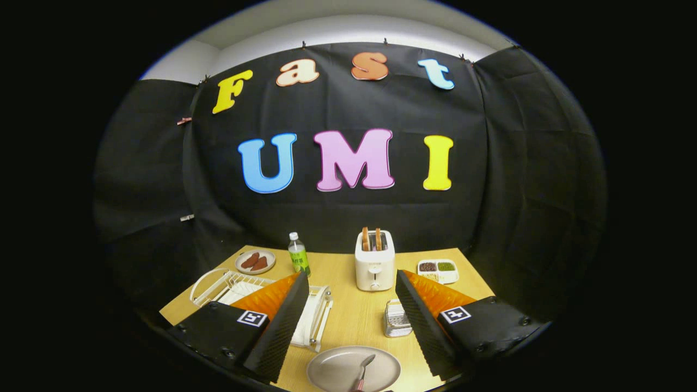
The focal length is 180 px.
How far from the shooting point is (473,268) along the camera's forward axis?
1.810 ft

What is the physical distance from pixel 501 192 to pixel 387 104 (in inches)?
30.43

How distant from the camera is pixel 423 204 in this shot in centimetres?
81.7

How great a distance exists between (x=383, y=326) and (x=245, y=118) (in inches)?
44.60

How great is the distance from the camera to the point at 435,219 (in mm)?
841

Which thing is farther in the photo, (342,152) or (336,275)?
(342,152)

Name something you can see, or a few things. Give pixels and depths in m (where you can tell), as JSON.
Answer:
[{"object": "spoon", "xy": [363, 365]}, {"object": "white wire rack", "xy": [228, 286]}, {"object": "small metal basket", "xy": [396, 320]}, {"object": "white tray", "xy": [438, 270], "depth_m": 0.576}, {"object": "grey plate", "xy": [338, 370]}, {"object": "clear bottle", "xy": [298, 255]}]

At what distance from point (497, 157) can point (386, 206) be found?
70.0 cm

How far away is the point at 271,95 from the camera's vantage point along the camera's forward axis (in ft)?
2.17

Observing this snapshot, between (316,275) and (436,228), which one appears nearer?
(316,275)

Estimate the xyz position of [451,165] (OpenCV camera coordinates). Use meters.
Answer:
(0.488, -0.217, 0.770)

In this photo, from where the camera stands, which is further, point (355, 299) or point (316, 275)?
point (316, 275)

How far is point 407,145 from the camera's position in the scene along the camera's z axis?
2.438 feet

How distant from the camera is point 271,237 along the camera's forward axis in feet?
2.80

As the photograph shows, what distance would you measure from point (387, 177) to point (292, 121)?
53.2 cm

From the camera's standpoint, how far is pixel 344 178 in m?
0.77

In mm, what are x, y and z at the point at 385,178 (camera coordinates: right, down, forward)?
(143, -125, 777)

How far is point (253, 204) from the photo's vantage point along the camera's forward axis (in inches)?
31.62
